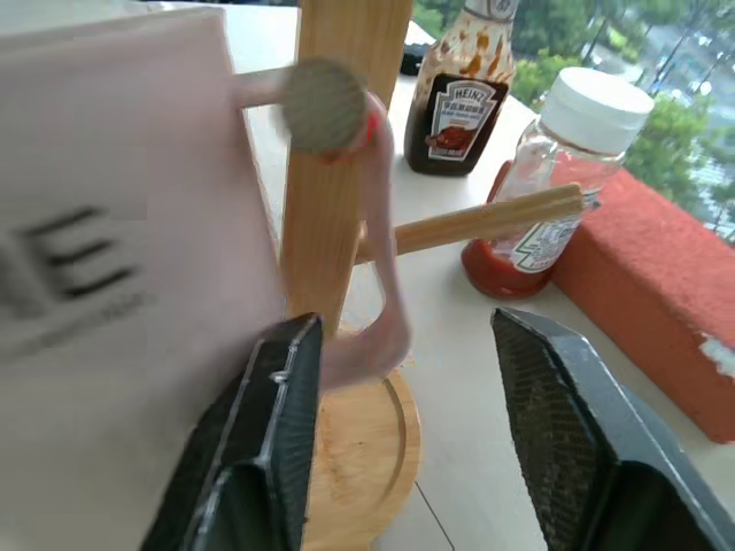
Need depth of the spot at column 160, row 154 from the camera. A rough figure will do.
69 mm
Estimate how far from the lens the spot at column 80, row 442 is. A rough figure will do.
79 mm
Along the viewing direction, how far away is the spot at column 668, row 231? A rough figure will do.
312 mm
how far away is the spot at column 234, row 207 from the camera in this shot
A rough figure will do.
83 mm
Depth to the spot at column 416, row 124, please. A rough figure will do.
372 mm
